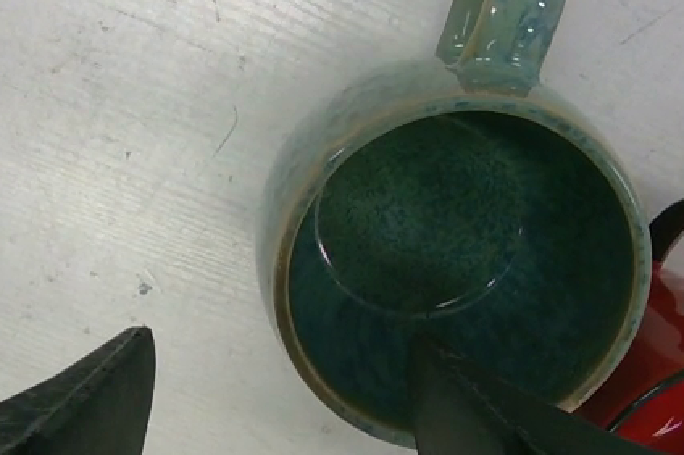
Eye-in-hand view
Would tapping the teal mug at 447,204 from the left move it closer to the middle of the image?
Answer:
no
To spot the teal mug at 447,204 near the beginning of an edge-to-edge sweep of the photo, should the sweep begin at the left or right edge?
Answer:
right
